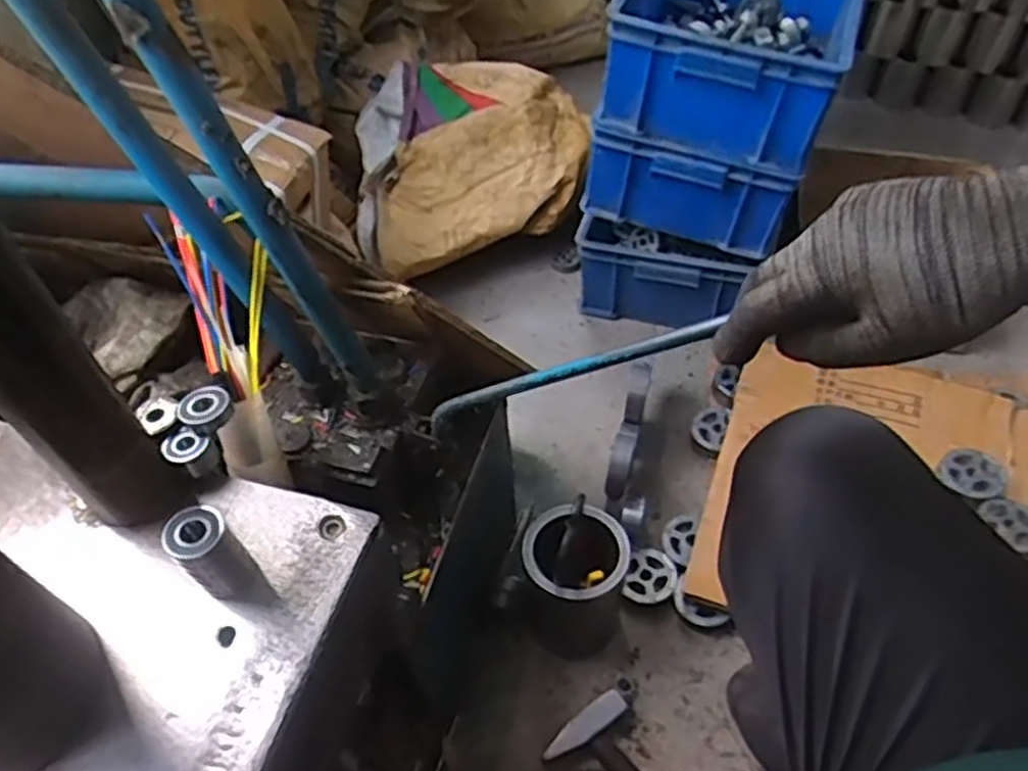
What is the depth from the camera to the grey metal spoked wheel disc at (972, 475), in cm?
97.9
